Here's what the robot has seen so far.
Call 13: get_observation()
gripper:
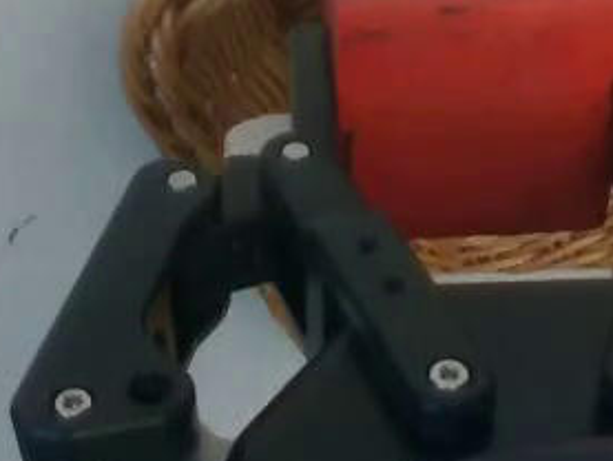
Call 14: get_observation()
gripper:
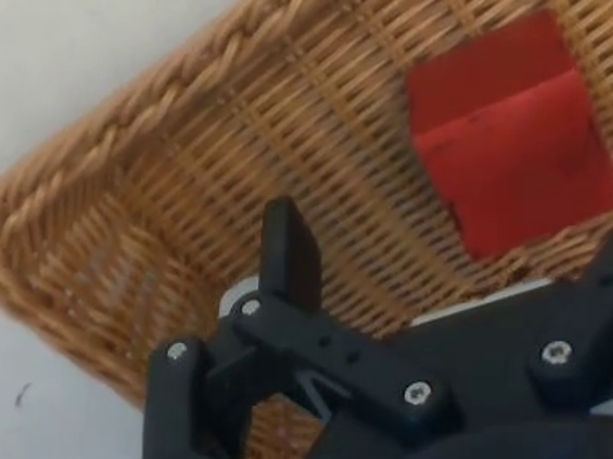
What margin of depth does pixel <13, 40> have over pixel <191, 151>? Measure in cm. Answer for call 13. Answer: About 6.1 cm.
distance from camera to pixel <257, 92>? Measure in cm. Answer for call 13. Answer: About 35.5 cm.
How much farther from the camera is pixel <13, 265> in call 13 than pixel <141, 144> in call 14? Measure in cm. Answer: 10.1 cm.
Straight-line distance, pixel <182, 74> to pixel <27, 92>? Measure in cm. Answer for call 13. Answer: About 9.6 cm.
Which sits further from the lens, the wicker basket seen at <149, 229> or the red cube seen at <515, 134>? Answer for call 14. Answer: The wicker basket.
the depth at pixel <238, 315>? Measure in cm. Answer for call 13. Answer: About 45.6 cm.
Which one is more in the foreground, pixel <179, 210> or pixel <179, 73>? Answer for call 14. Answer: Pixel <179, 73>.
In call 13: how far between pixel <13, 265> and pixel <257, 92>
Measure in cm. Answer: About 13.2 cm.
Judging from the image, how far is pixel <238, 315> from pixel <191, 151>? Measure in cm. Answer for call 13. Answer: About 13.6 cm.
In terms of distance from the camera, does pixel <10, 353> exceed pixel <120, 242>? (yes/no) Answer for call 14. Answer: Yes.
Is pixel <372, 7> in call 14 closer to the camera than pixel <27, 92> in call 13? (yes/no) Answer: Yes.
